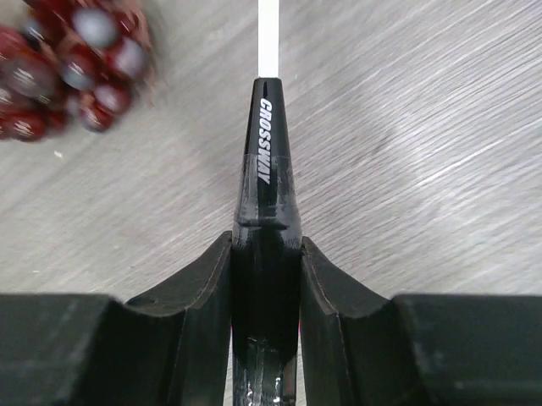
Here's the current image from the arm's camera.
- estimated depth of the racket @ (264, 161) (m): 0.111
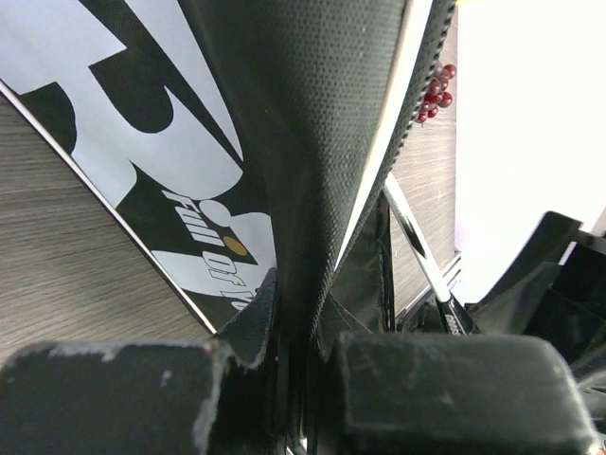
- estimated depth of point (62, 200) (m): 0.173
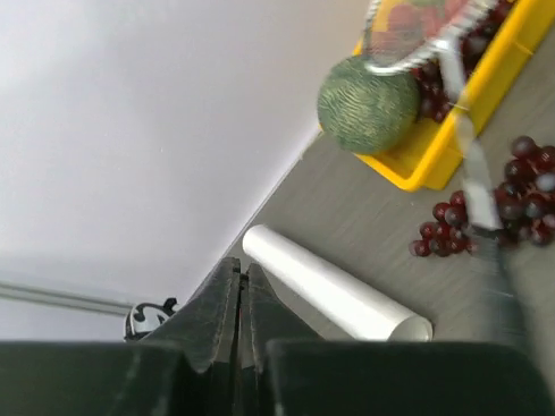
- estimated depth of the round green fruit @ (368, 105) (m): 0.501
